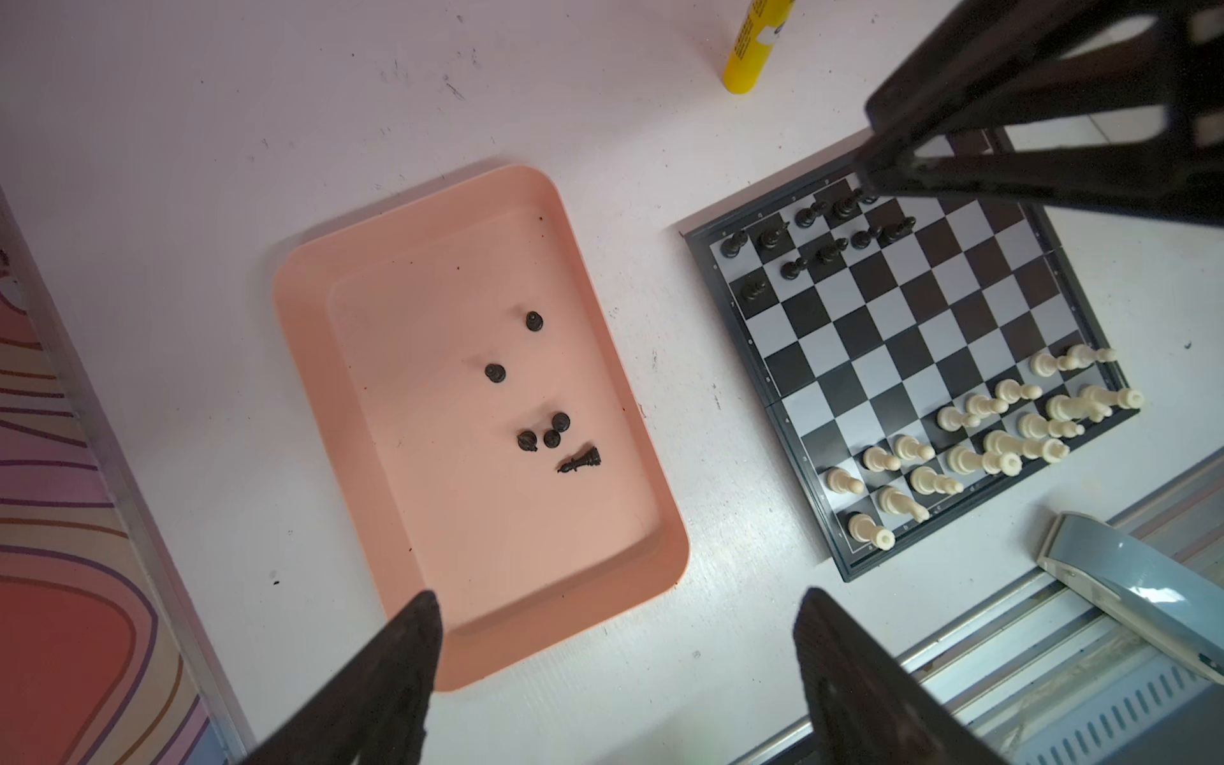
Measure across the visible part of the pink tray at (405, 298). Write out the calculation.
Actual size ≈ 27.4 cm
Edge pixels: (398, 207), (561, 639)
Size in the image = √((561 - 398)² + (639 - 207)²) = 462 px
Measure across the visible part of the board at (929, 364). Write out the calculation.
Actual size ≈ 24.7 cm
Edge pixels: (832, 161), (992, 496)
Size in the image = √((992 - 832)² + (496 - 161)²) = 371 px
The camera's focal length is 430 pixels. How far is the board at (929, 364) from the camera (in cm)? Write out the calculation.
Distance from the camera = focal length × actual size / size in the image = 430 × 24.7 / 371 = 28.6 cm
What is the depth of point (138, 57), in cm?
30.6
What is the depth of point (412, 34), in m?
0.316
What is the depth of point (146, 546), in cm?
32.3
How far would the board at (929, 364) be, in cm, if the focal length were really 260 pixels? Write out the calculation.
Distance from the camera = focal length × actual size / size in the image = 260 × 24.7 / 371 = 17.3 cm
